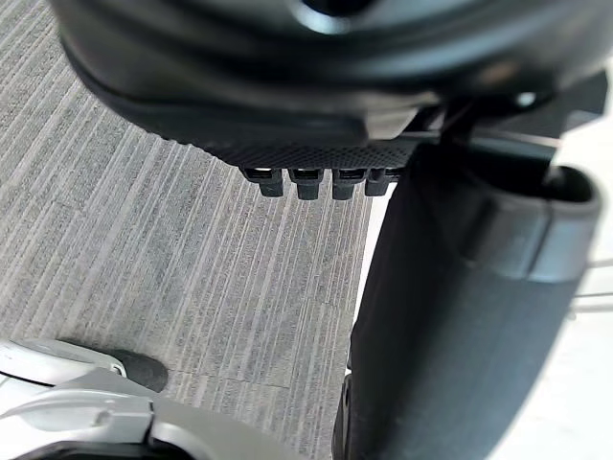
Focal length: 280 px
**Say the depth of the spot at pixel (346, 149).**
~6.7 cm.

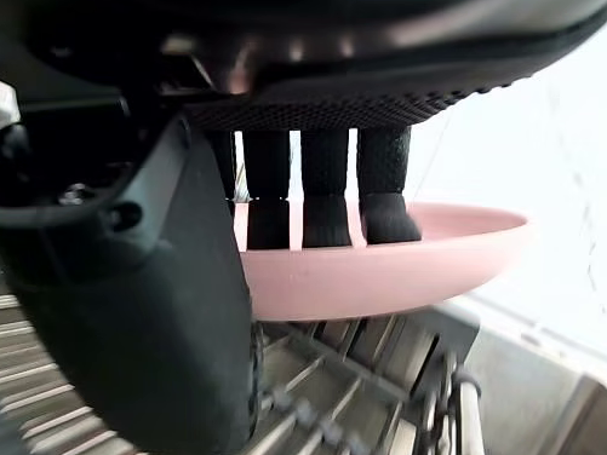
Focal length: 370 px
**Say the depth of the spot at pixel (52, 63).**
~5.1 cm.

